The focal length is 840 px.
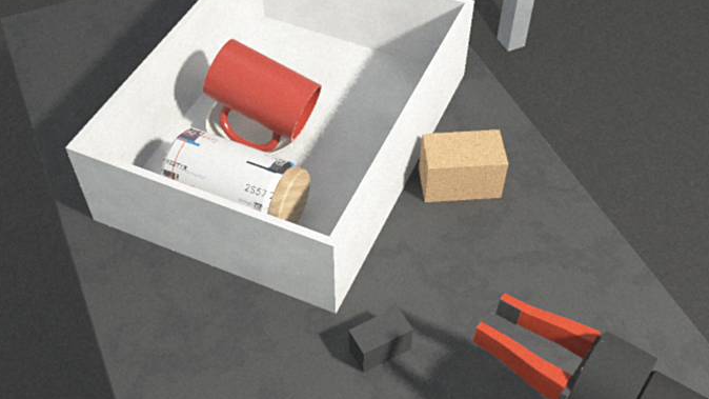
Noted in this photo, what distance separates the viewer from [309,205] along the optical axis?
96.8cm

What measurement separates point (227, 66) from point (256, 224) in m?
0.22

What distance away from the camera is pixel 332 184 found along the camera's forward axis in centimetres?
98.8

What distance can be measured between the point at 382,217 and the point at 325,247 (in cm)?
15.5

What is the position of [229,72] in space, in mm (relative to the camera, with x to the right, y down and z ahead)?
(-139, -142, 944)

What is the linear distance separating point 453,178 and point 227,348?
1.016ft

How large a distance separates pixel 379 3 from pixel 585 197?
1.167ft

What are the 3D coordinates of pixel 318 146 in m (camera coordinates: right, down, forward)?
(-0.044, -0.064, 1.025)

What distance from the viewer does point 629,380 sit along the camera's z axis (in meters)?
0.66

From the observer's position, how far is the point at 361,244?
34.96 inches

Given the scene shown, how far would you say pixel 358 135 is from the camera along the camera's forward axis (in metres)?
1.04

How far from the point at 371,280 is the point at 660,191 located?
1.37m

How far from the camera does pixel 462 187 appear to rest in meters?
0.96

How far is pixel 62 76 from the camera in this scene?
3.627ft

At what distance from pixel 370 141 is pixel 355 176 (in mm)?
59

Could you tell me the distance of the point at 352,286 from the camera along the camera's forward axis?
35.53 inches

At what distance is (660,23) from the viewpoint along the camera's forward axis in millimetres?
2458

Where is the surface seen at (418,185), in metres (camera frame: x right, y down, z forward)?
(0.075, -0.016, 0.991)
